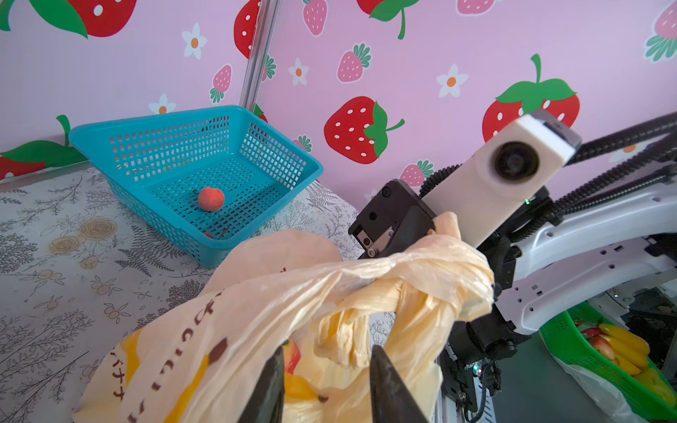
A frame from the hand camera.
[request] can you tell me if the strawberry at column 355, row 129 is down or up from the red fruit at column 245, row 19 in the picture?
[reply] down
[request] Relative position in the image: is the red fruit at column 245, row 19 right or left of the strawberry at column 355, row 129?
[reply] left
[request] I'm curious, is the strawberry at column 355, row 129 wider than 32 cm?
[reply] No
